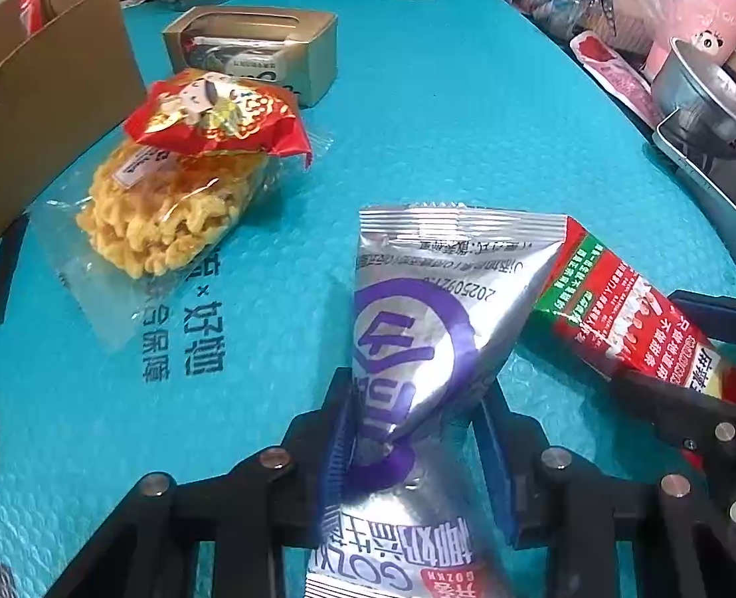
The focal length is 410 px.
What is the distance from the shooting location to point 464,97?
21.5 centimetres

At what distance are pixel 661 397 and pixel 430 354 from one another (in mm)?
83

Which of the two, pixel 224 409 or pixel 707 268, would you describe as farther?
pixel 707 268

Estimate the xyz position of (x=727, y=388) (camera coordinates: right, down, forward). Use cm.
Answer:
(14.6, 4.1, 11.6)

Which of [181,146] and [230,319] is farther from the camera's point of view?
[230,319]

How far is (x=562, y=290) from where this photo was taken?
0.438 feet

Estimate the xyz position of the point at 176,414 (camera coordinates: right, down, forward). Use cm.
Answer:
(-7.0, 4.2, 13.2)

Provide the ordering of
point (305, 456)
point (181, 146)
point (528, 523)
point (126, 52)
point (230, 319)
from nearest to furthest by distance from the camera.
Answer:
point (528, 523)
point (305, 456)
point (181, 146)
point (230, 319)
point (126, 52)

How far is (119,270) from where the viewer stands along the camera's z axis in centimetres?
14.7

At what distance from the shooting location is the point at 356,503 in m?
0.09

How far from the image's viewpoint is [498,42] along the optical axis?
0.25 metres

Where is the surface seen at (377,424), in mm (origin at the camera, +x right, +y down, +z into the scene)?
(2, 29, 90)

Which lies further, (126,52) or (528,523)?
(126,52)

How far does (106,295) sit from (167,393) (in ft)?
0.17

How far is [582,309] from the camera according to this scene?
0.13 meters

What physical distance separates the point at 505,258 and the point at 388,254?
0.100 feet

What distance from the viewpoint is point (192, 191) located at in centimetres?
14.4

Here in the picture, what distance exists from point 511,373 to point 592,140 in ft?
0.51

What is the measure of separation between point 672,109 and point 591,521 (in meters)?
0.29

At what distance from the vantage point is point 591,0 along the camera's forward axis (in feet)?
0.74

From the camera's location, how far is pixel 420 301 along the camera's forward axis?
3.79 inches

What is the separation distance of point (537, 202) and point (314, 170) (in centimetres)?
10.7

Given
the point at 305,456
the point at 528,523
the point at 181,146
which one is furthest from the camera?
the point at 181,146
